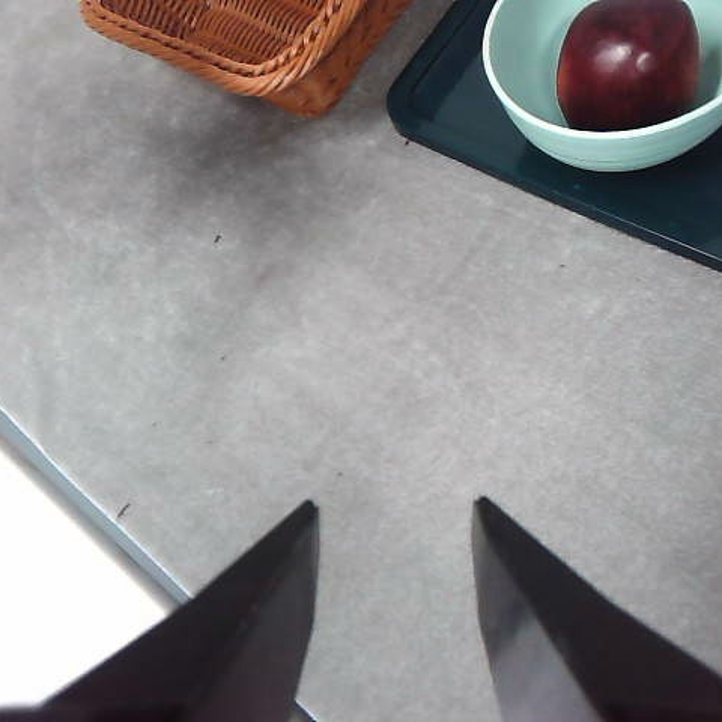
In this image, would the basket at (295,53) be right or left of the bowl at (525,30)?
[a] right
[b] left
[b] left
Which vertical direction in the image should the gripper move in to line up with the bowl at (525,30)?
[a] down
[b] up
[b] up
